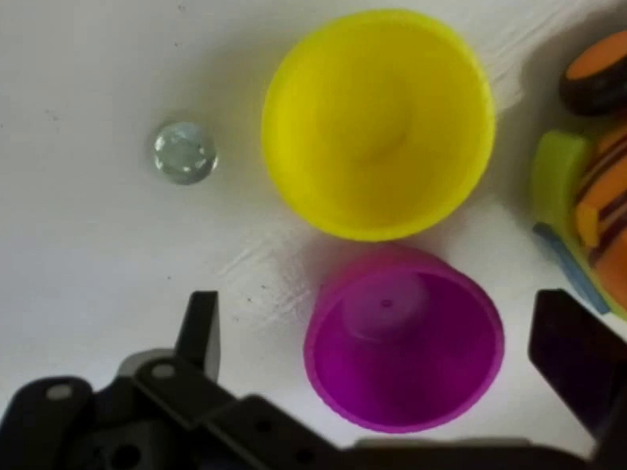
how far the spot at (x=430, y=257) from the spot at (x=433, y=304)
Answer in inches. Answer: 0.9 inches
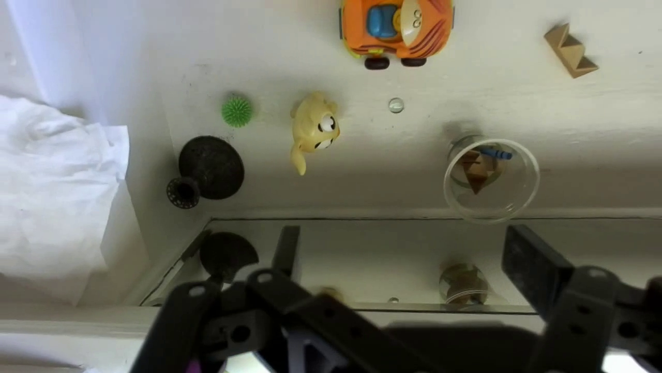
how far the spot at (x=506, y=333) from the spot at (x=181, y=37)
Answer in inches. Answer: 19.8 inches
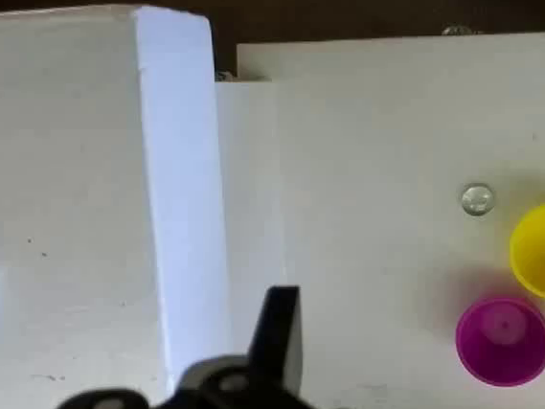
how far the spot at (x=125, y=280) from the spot at (x=18, y=249)
Answer in inches. Answer: 1.9 inches
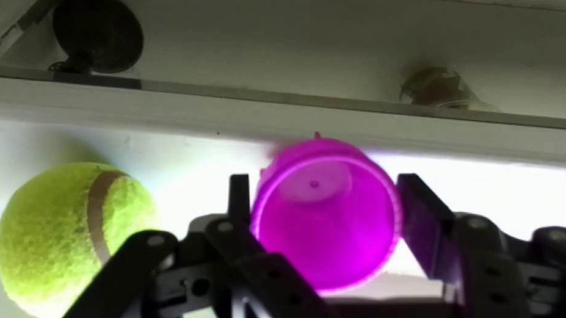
how far the spot at (x=341, y=39) from the spot at (x=177, y=199)
Answer in inches. Answer: 11.8 inches
